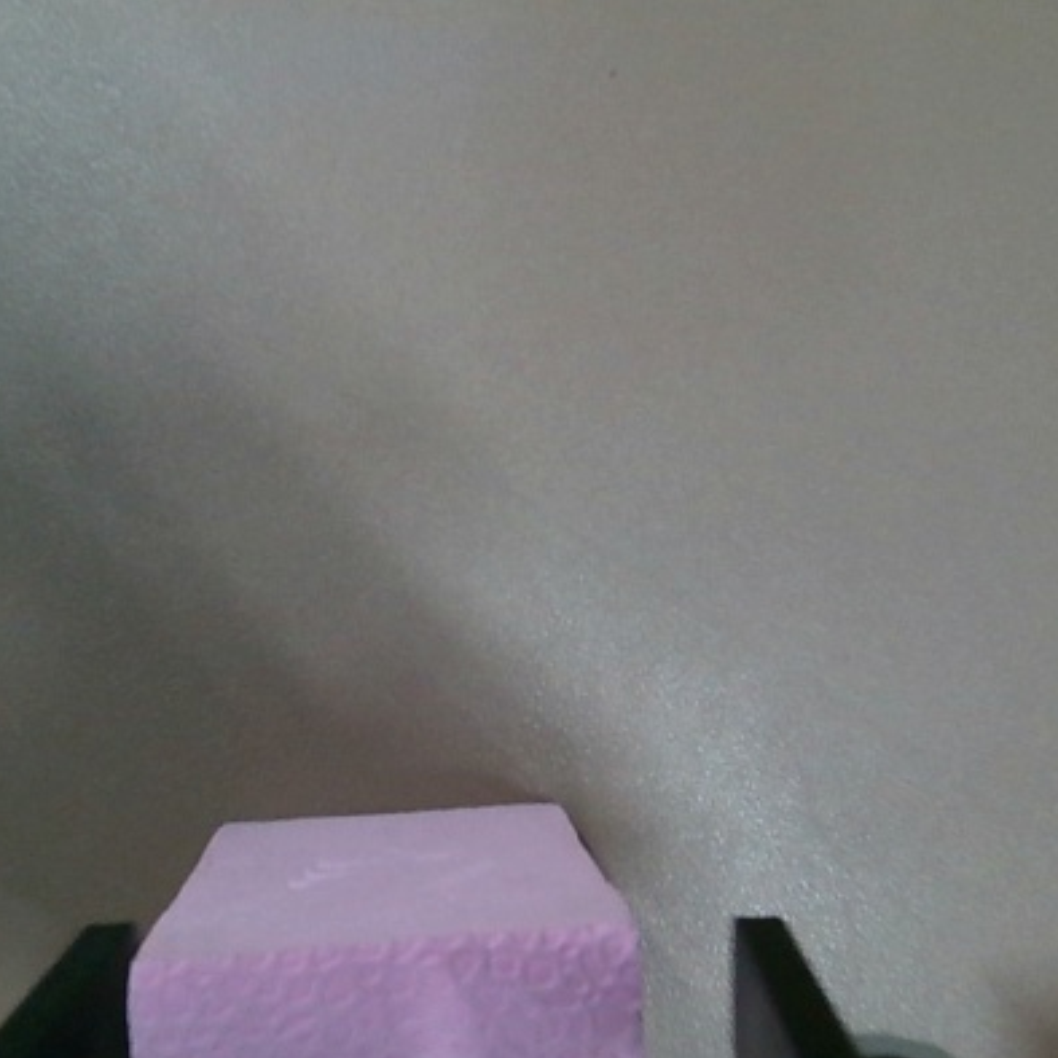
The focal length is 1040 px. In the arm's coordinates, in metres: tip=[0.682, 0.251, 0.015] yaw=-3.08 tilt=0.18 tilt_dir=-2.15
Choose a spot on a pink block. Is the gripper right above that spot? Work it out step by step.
Pink block: at (398, 1013)
Spot straight below the gripper: (440, 938)
Error right in the image ≈ -0.008 m
Error up in the image ≈ 0.007 m, ignoring height (the point only appears below the landing spot because of the viewpoint)
Image right, in the arm's axes = (cos(yaw), sin(yaw)) = (cos(-3.08), sin(-3.08)) = (-0.998, -0.062)
Image up, in the arm's axes = (-sin(yaw), cos(yaw)) = (0.062, -0.998)
Move = error right × image right + error up × image up = -0.008 × (-0.998, -0.062) + 0.007 × (0.062, -0.998) = (0.008, -0.006) m
Target = tip + move = (0.682, 0.251) + (0.008, -0.006) = (0.690, 0.245) m
Length of the move = √(0.008² + (-0.006)²) = 0.010 m
Lined up (within 0.02 m)? 0.010 < 0.02, so yes
